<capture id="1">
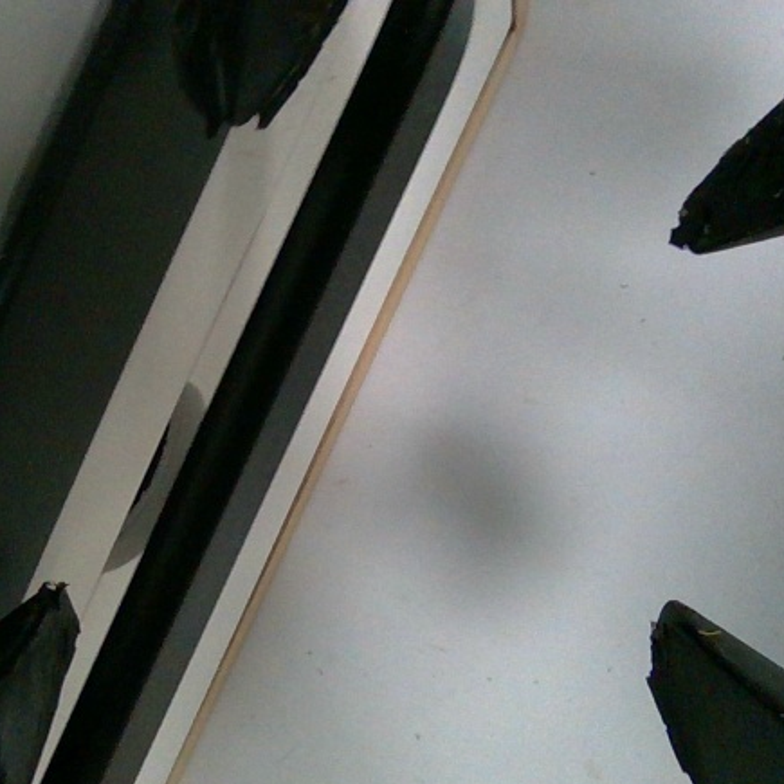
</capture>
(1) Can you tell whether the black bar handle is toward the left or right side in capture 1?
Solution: left
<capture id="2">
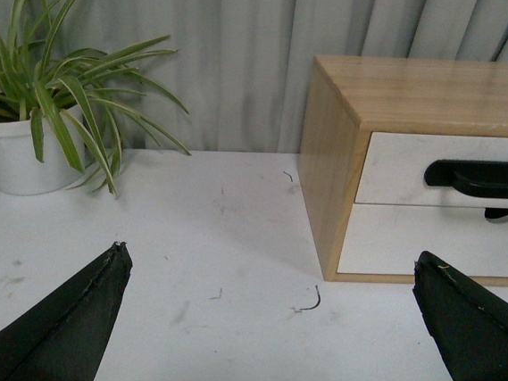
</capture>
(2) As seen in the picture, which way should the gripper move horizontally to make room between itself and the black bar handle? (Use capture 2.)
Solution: left
